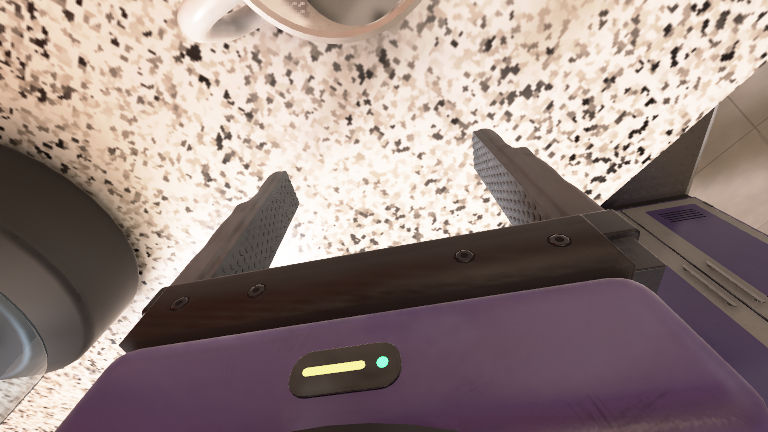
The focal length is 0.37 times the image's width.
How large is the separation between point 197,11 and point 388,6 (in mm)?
104

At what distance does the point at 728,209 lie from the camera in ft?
4.28

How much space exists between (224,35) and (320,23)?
4.5cm

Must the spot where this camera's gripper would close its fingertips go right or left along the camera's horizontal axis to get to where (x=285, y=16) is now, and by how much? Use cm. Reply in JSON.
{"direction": "left", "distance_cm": 3.2}

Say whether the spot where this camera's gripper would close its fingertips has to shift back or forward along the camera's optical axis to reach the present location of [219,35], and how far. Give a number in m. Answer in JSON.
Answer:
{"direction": "back", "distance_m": 0.050}

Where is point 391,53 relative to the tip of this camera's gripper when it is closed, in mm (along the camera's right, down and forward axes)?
(7, -73, 6)

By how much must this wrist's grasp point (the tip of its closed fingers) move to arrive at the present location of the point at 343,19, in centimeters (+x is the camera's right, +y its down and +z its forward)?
(-2.1, -8.5, -0.9)

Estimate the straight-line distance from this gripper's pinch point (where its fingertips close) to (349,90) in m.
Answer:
0.06

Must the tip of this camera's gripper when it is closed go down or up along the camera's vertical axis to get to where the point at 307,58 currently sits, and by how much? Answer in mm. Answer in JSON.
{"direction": "up", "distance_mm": 71}

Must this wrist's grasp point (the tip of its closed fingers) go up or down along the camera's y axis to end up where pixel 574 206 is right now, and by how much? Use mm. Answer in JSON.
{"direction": "down", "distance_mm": 25}

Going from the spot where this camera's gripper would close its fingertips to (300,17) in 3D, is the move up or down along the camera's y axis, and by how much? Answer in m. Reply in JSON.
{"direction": "up", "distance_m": 0.051}

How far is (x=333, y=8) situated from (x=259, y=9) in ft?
0.30

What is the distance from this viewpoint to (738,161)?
1.19 meters

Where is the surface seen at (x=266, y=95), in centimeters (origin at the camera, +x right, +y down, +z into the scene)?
(-7.8, -8.0, 20.1)

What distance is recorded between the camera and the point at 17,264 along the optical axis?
18.9 centimetres

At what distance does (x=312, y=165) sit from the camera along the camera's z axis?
0.23 m

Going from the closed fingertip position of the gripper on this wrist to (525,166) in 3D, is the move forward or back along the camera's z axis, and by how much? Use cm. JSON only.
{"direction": "back", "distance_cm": 6.3}

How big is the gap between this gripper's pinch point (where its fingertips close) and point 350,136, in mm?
48

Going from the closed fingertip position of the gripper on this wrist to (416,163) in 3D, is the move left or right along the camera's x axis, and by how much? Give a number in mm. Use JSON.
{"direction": "right", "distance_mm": 26}

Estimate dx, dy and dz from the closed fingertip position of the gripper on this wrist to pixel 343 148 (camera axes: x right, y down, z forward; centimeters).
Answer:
(-2.7, -2.1, 3.7)
